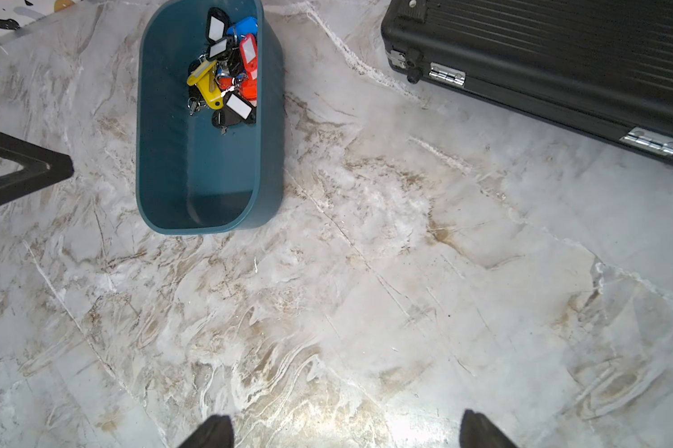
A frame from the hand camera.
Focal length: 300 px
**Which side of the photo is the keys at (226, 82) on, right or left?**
Left.

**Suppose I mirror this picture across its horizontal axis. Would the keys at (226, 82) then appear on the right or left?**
Left.

